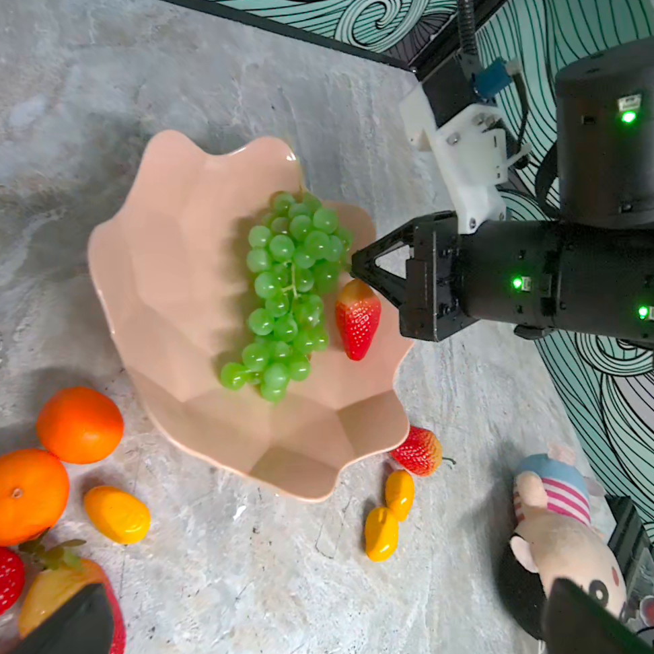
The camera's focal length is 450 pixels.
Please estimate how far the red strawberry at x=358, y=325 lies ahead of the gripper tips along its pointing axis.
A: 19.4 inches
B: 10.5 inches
B
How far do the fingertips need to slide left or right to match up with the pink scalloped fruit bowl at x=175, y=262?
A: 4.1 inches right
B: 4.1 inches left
B
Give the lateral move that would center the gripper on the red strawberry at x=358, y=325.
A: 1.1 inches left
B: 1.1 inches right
B
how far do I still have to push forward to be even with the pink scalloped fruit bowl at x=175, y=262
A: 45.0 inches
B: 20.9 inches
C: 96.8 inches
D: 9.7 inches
D
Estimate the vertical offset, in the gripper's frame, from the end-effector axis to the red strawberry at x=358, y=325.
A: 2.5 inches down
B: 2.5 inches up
A
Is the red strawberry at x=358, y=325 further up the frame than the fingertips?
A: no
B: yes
B
